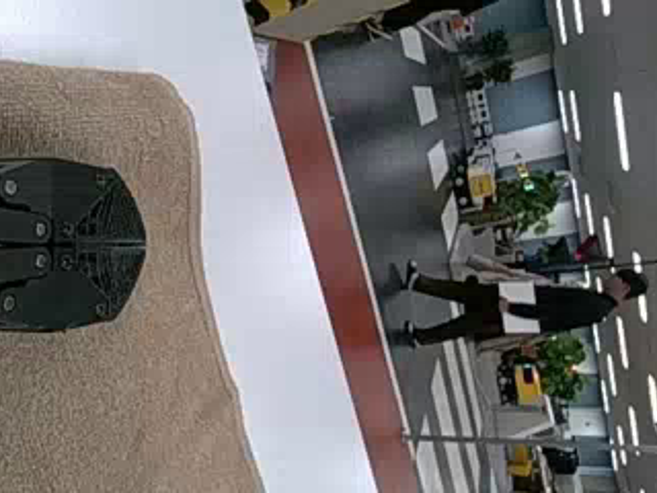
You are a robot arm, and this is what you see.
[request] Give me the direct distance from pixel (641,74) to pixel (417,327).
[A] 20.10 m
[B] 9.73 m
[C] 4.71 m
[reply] C
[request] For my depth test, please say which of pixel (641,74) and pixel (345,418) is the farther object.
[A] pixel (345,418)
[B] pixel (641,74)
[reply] B
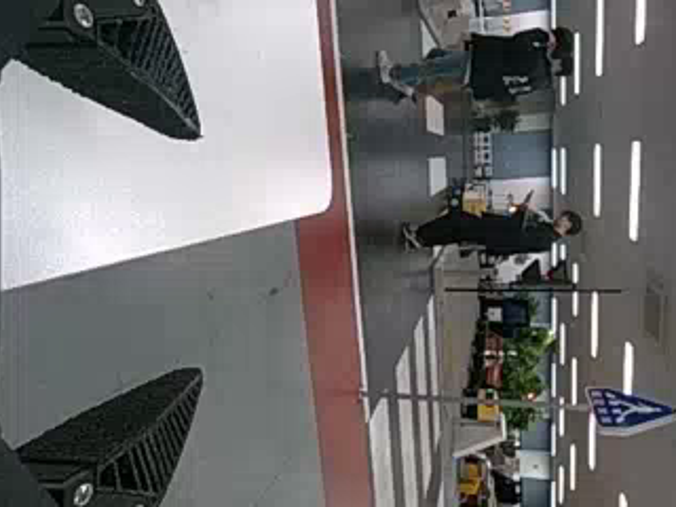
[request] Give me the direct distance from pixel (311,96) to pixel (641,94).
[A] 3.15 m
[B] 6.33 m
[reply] B
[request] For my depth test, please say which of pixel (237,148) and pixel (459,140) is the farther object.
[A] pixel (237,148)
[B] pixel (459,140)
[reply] B
